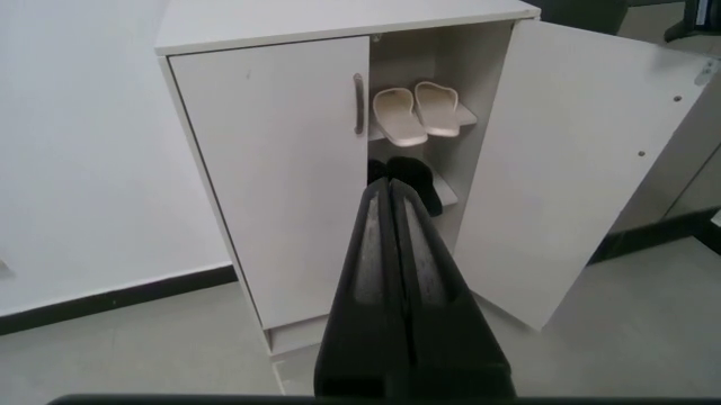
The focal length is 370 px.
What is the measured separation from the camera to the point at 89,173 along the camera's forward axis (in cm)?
86.4

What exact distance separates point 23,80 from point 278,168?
0.551 meters

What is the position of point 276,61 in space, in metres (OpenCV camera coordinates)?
(-0.112, -0.203, 0.515)

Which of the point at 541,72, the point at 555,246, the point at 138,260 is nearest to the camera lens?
the point at 541,72

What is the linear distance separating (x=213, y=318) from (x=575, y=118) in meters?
1.086

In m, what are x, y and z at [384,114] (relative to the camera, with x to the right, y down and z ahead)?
(0.057, -0.191, 0.763)

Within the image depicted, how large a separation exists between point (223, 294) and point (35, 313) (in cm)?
52.3

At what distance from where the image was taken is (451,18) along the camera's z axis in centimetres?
54.0

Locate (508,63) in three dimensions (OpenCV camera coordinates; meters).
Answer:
(0.268, -0.253, 0.647)

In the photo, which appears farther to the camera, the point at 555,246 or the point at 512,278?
the point at 512,278

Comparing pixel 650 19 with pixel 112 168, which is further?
pixel 112 168

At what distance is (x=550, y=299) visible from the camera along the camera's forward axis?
861mm

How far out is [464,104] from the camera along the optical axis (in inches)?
33.20

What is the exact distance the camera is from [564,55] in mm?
585

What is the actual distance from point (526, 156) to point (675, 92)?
9.59 inches

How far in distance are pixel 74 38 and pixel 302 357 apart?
924 millimetres

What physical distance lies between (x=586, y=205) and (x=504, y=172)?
16.4cm

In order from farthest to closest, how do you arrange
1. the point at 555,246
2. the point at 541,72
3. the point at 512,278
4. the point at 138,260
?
the point at 138,260
the point at 512,278
the point at 555,246
the point at 541,72

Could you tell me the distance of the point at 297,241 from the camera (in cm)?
76.3

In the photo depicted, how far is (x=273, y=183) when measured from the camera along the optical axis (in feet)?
2.124

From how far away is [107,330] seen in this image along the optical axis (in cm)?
110.5

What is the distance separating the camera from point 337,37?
1.708 ft

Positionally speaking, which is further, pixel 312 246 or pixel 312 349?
pixel 312 349
